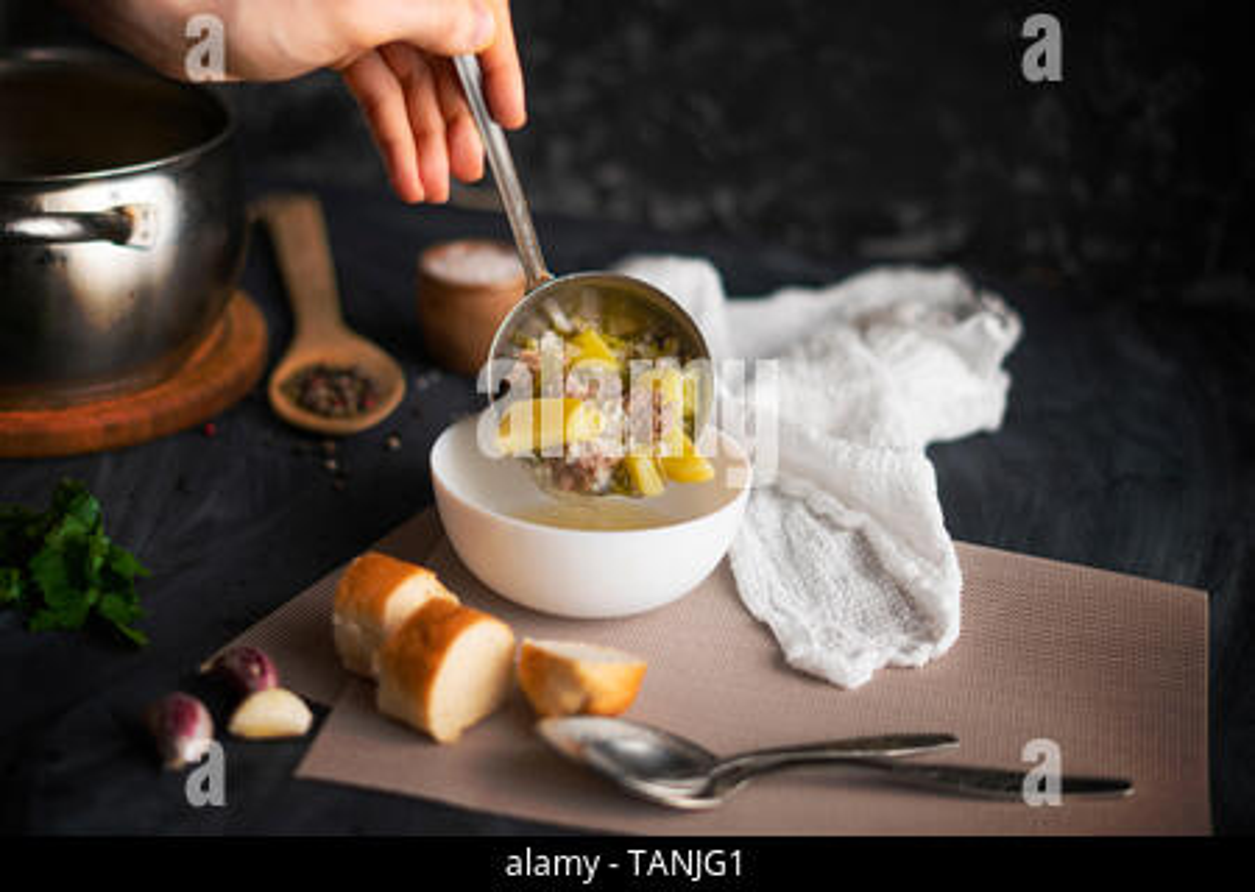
Between the white ceramic bowl seen at [584, 556] and the white textured cloth napkin, the one closer to the camera is the white ceramic bowl.
For the brown placemat seen at [751, 698] versus the wooden spoon seen at [319, 319], closer to the camera is the brown placemat.
The span of the white ceramic bowl seen at [584, 556] along its longest direction is 11.8 cm.
